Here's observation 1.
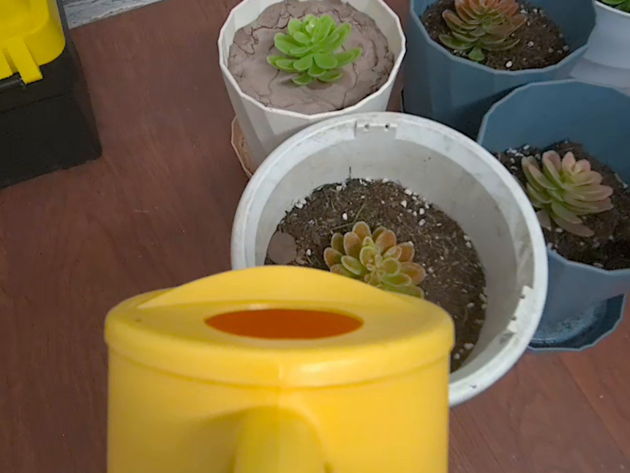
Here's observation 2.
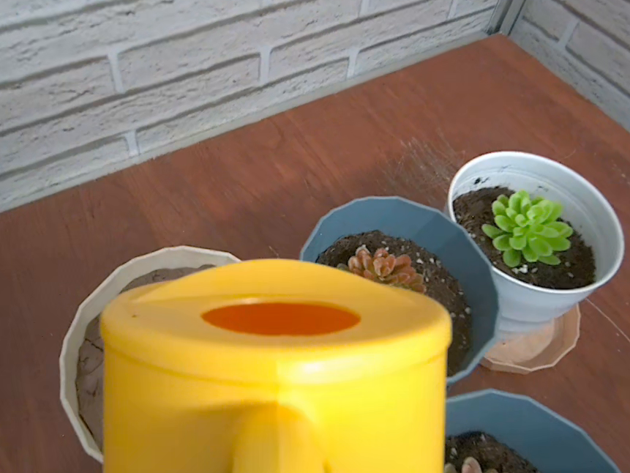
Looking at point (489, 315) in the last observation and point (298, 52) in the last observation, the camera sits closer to point (489, 315) in the last observation.
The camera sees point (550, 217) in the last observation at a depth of 0.406 metres.
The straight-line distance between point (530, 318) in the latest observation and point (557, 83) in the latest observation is 0.416 metres.
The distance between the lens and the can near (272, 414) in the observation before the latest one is 0.074 metres.
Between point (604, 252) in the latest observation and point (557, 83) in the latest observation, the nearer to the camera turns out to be point (604, 252) in the latest observation.
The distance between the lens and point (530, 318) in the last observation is 0.388 metres.
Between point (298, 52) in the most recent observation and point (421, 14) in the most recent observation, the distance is 0.200 metres.
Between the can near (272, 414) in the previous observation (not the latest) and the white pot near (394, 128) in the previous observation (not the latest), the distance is 0.255 metres.
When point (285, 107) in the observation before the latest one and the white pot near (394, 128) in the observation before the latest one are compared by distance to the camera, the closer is the white pot near (394, 128) in the observation before the latest one.
